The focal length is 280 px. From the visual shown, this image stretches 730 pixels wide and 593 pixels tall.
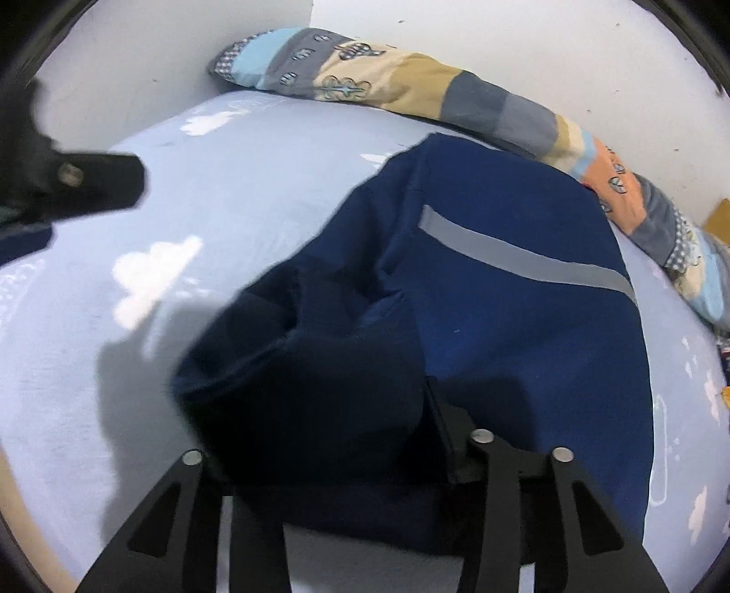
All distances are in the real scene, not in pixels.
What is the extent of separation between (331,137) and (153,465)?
0.409 metres

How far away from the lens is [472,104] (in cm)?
37.7

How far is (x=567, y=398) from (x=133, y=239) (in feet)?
1.088

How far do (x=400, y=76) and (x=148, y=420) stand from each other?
1.978ft

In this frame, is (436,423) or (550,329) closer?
(436,423)

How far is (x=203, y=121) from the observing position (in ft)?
1.163

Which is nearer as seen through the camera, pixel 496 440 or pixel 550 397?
pixel 496 440

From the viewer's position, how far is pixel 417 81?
38.6cm

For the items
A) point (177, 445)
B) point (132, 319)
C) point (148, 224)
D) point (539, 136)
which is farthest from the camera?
point (539, 136)

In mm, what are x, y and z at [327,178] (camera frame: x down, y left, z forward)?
(-138, 44, 265)

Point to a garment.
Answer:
(525,282)

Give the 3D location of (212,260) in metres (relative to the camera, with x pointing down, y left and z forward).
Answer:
(-0.038, 0.115, 0.180)

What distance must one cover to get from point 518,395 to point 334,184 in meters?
0.243

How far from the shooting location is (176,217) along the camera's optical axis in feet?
0.659

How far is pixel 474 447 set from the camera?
71 mm

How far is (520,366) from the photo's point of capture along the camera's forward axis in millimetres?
119

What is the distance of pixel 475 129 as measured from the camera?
0.418 metres

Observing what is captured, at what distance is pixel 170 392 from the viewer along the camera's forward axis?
0.121 metres
